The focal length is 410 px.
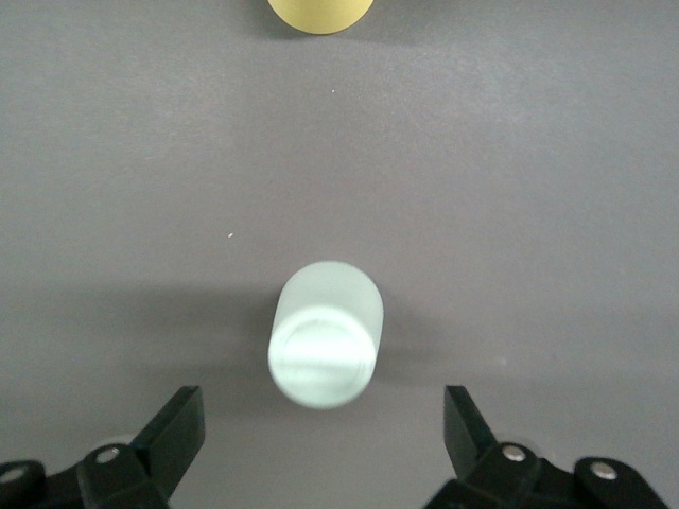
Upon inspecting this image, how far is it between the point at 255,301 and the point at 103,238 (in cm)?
11.8

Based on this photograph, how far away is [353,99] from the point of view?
276 millimetres

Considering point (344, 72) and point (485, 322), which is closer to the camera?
point (344, 72)

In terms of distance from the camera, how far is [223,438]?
1.028 feet

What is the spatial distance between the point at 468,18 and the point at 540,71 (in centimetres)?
6.0

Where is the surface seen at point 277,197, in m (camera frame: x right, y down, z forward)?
(-0.045, -0.041, 0.286)

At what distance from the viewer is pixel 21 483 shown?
3.69 inches

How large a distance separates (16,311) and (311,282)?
0.229 meters

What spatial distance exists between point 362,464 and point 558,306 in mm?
188

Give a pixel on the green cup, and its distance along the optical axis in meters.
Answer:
(326, 334), 0.206 meters

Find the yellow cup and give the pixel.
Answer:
(319, 14)

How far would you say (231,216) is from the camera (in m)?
0.289

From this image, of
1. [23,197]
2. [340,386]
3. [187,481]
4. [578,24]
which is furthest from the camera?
[187,481]

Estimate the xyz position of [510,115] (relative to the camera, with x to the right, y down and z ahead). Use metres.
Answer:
(0.114, -0.095, 0.276)

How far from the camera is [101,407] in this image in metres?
0.311

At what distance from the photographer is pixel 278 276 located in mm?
294

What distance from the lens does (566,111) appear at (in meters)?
0.275

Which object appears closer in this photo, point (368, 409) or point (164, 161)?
point (164, 161)

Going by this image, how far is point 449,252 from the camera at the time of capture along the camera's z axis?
29.0cm
